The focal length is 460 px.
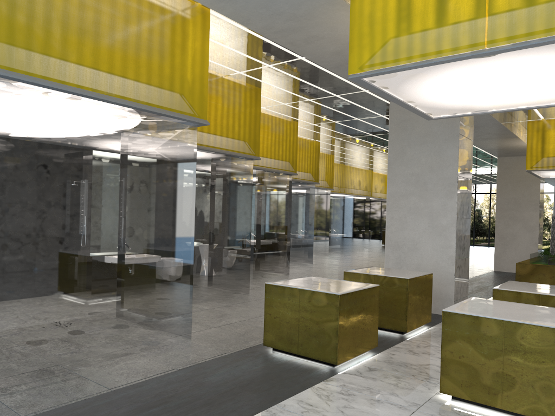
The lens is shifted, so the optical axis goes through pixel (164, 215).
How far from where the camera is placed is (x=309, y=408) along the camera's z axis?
18.0ft

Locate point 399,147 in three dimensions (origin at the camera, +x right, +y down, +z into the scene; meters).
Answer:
(6.06, -1.76, 11.96)

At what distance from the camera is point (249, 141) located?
12877mm

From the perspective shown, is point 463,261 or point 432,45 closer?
point 432,45

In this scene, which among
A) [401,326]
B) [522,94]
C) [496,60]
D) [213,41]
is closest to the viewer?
[496,60]

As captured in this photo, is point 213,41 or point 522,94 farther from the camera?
point 213,41

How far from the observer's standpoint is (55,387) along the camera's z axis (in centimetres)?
587

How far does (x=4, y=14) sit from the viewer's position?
559 centimetres

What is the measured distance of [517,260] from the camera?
21233mm

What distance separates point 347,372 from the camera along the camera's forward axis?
6.80 metres

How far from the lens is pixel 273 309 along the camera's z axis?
758 centimetres

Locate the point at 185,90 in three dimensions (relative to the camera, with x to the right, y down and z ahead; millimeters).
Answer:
(347, -2123, 7859)

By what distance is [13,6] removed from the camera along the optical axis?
5678mm

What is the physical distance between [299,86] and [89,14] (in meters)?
8.07

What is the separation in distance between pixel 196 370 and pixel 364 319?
2923mm

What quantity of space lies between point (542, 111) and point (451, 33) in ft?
43.1

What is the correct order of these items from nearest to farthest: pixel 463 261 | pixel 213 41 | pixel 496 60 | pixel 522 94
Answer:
pixel 496 60, pixel 522 94, pixel 213 41, pixel 463 261

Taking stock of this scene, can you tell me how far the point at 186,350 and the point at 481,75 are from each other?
5723 mm

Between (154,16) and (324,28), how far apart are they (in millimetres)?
2806

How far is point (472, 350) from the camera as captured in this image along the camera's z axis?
5608mm

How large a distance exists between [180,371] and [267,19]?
18.2 ft

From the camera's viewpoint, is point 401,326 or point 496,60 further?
point 401,326

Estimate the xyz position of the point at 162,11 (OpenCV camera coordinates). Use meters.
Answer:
(-0.03, -3.28, 7.44)
